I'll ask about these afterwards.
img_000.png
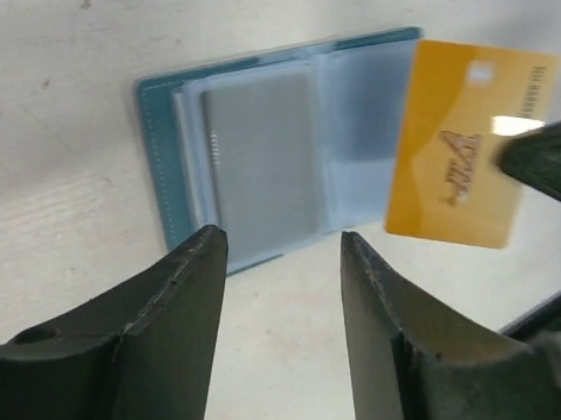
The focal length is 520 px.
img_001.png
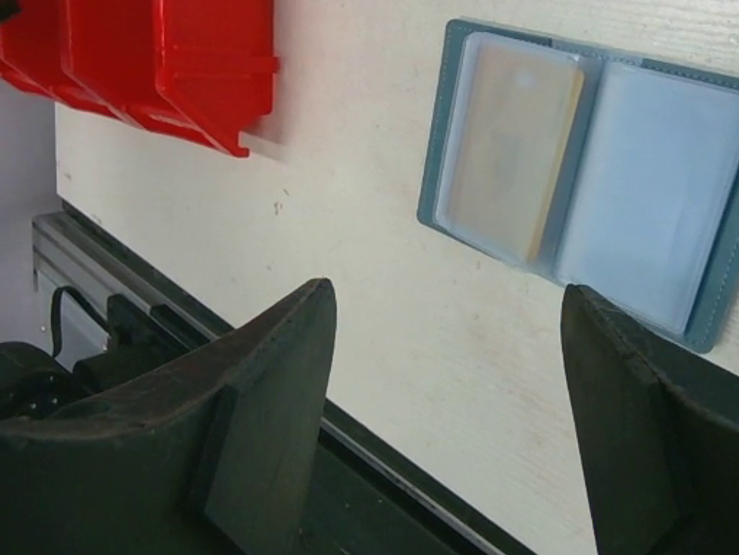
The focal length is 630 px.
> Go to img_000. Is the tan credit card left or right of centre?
right
